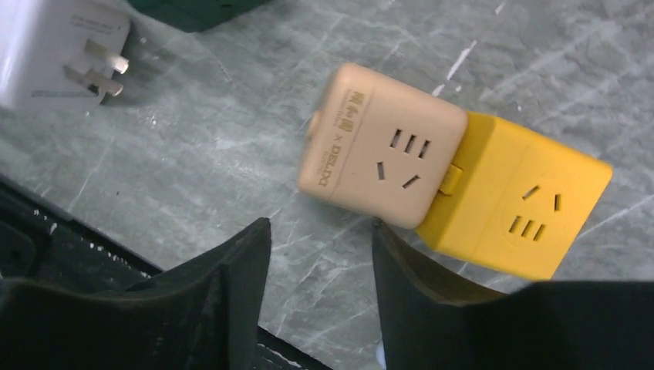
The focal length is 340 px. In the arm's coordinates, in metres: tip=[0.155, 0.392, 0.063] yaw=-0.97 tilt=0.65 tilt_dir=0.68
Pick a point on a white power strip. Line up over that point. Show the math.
White power strip: at (64, 35)
Where the gripper would land: (329, 195)
Error right in the picture ≈ -0.109 m
Error up in the picture ≈ 0.082 m
Picture right, in the arm's axes = (cos(yaw), sin(yaw)) = (cos(-0.97), sin(-0.97)) = (0.565, -0.825)
Picture up, in the arm's axes = (-sin(yaw), cos(yaw)) = (0.825, 0.565)
Move = error right * picture right + error up * picture up = -0.109 * (0.565, -0.825) + 0.082 * (0.825, 0.565) = (0.006, 0.136) m
Goal = tip + move = (0.155, 0.392) + (0.006, 0.136) = (0.161, 0.528) m
Length of the move = sqrt(0.006^2 + 0.136^2) = 0.136 m
Lined up before the move (within 0.02 m)? 0.136 >= 0.02, so no
